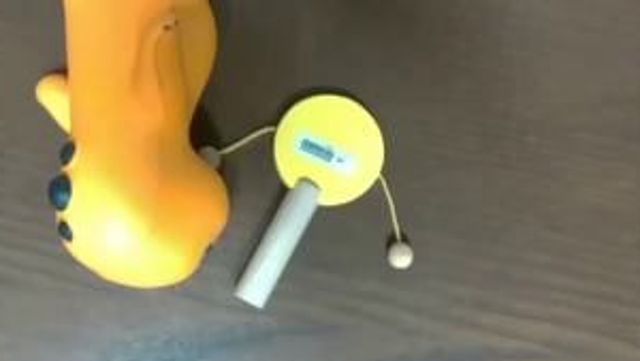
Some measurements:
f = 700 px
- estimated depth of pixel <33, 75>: 31 centimeters
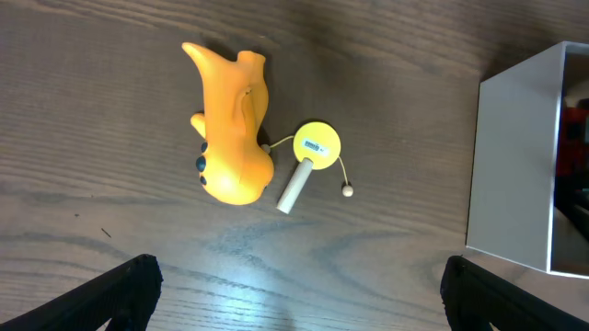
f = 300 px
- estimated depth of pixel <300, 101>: 33 centimeters
